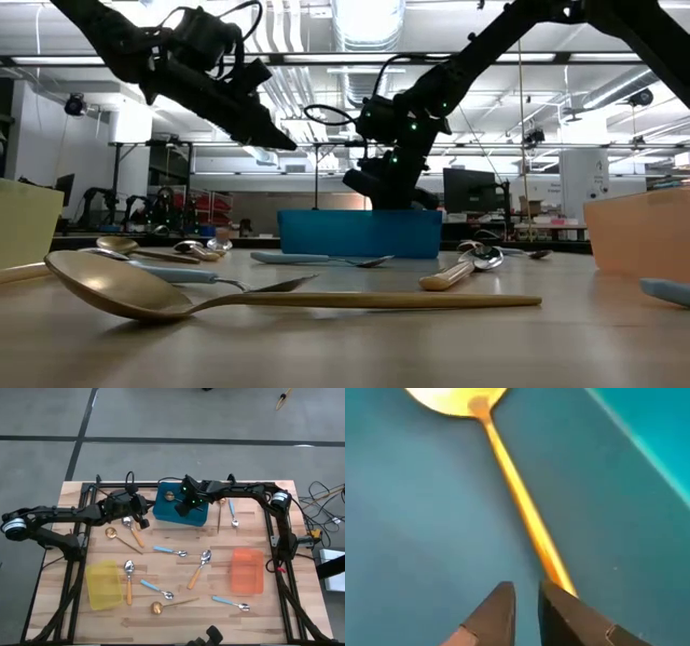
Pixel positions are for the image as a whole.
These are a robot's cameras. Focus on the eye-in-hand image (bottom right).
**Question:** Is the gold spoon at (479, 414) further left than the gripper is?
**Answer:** yes

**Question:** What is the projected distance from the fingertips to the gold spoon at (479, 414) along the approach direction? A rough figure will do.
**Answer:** 2 in

